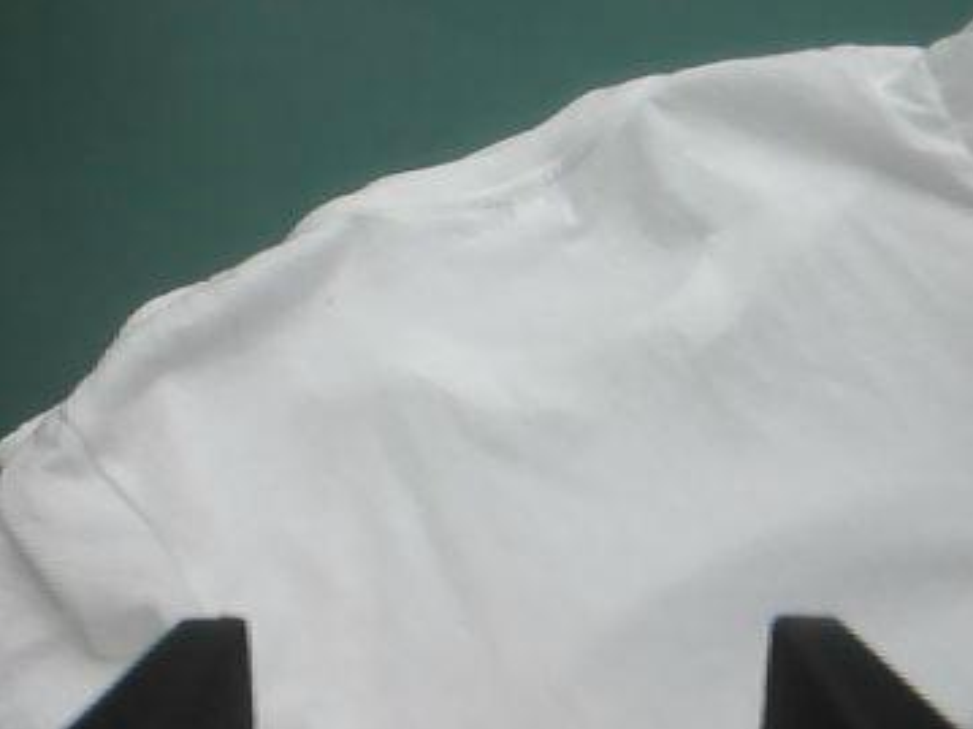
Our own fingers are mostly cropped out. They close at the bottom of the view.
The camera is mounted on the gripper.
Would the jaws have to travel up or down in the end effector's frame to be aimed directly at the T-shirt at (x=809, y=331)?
down

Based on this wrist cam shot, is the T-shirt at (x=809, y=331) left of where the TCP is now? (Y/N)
N

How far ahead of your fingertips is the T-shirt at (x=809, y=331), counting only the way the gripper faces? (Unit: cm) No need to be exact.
39

